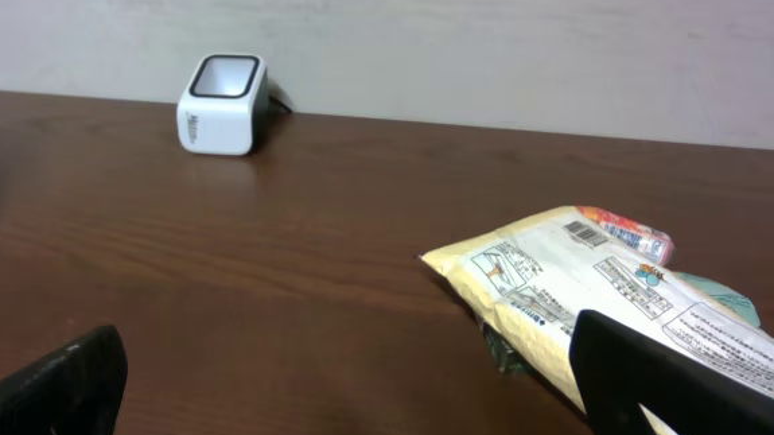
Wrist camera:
Is the small barcode at pixel (583,233) less than 10 cm from the gripper's fingertips? (yes/no)
no

